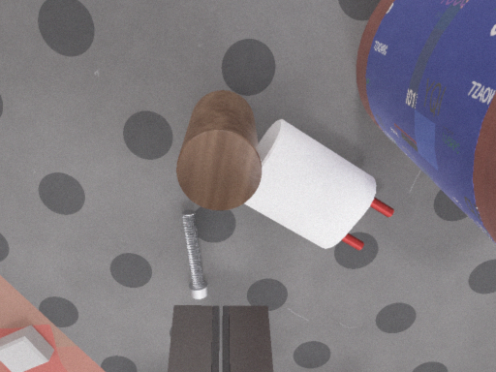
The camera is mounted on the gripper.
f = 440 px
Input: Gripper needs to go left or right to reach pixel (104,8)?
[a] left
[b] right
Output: a
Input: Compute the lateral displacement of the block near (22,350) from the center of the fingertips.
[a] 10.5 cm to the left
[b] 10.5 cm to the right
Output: a
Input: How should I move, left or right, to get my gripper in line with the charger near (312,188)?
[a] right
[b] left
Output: a
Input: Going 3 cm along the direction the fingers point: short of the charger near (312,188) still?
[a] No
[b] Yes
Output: b
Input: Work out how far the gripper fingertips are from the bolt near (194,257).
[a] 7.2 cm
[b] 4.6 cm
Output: a
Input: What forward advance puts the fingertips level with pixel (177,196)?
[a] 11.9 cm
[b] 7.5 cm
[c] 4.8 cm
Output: b
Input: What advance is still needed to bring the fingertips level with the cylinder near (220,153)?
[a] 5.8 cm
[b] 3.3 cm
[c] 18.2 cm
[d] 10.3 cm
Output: b
